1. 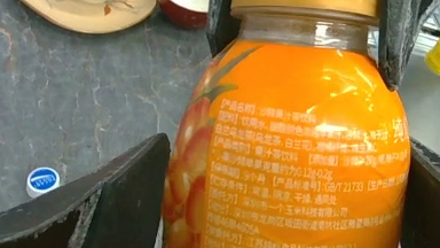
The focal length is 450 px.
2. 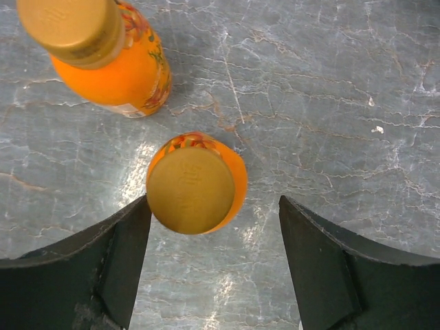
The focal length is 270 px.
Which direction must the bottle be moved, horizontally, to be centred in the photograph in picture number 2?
right

